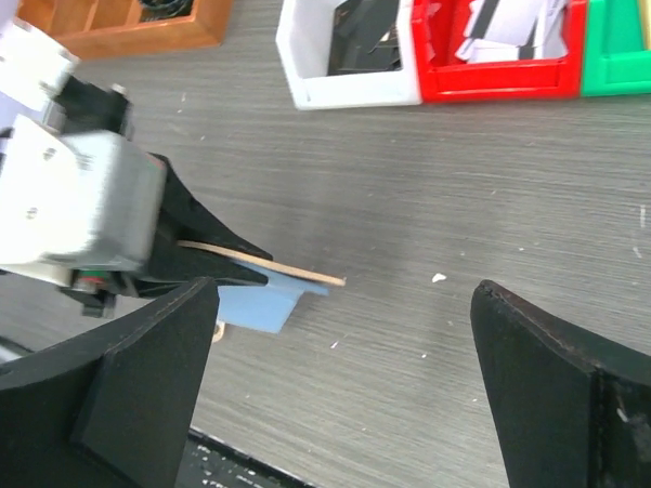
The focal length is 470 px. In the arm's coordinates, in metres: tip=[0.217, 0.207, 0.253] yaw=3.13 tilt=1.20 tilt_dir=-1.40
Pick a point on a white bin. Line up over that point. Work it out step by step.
White bin: pixel (340, 90)
Spot straight below the gripper: (475, 337)
Gap right in the image ≈ -0.090 m
Gap up in the image ≈ 0.212 m
Image right, in the arm's axes = (cos(yaw), sin(yaw)) = (cos(3.13), sin(3.13)) = (-1.000, 0.012)
Image up, in the arm's axes = (-sin(yaw), cos(yaw)) = (-0.012, -1.000)
Move = gap right × image right + gap up × image up = -0.090 × (-1.000, 0.012) + 0.212 × (-0.012, -1.000) = (0.087, -0.213) m
Target = tip + move = (0.217, 0.207) + (0.087, -0.213) = (0.304, -0.006) m
Length of the move = √(0.087² + (-0.213)²) = 0.230 m
Lined up before moving (within 0.02 m)? 0.230 ≥ 0.02, so no
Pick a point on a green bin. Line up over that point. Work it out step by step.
Green bin: pixel (627, 68)
Spot straight below the gripper: (475, 337)
Gap right in the image ≈ 0.125 m
Gap up in the image ≈ 0.172 m
Image right, in the arm's axes = (cos(yaw), sin(yaw)) = (cos(3.13), sin(3.13)) = (-1.000, 0.012)
Image up, in the arm's axes = (-sin(yaw), cos(yaw)) = (-0.012, -1.000)
Move = gap right × image right + gap up × image up = 0.125 × (-1.000, 0.012) + 0.172 × (-0.012, -1.000) = (-0.127, -0.170) m
Target = tip + move = (0.217, 0.207) + (-0.127, -0.170) = (0.090, 0.037) m
Length of the move = √((-0.127)² + (-0.170)²) = 0.212 m
Lined up before moving (within 0.02 m)? 0.212 ≥ 0.02, so no
